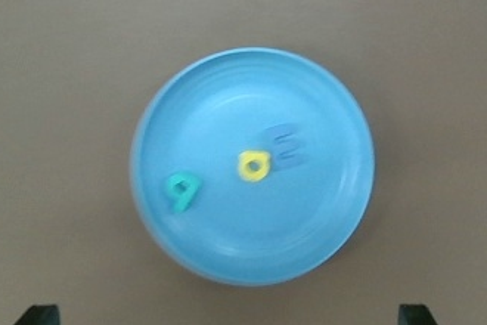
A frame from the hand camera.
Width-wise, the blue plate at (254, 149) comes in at 7.9 in.
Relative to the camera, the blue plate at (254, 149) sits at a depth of 19.2 in.
